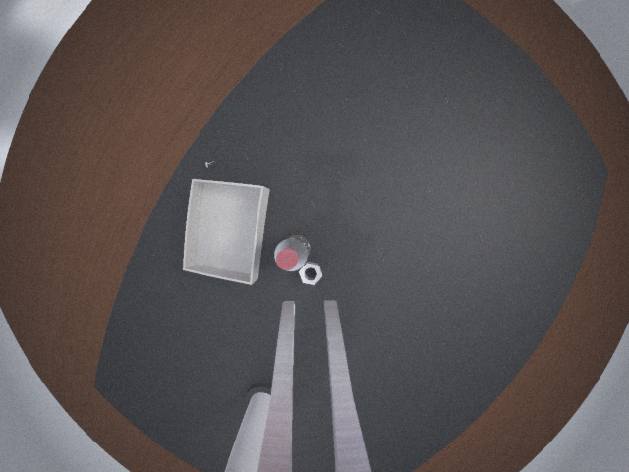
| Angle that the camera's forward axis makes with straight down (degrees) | 5 |
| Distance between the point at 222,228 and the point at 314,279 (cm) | 20.8 |
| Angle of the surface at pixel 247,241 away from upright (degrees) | 90 |
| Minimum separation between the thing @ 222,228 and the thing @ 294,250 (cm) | 4.3 |
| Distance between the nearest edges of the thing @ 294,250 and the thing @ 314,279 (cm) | 0.7 |
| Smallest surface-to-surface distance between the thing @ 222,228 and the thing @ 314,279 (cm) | 7.9 |
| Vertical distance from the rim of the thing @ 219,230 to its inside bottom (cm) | 4.6 |
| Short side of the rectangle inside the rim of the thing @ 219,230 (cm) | 13.7 |
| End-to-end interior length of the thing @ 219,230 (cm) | 16.9 |
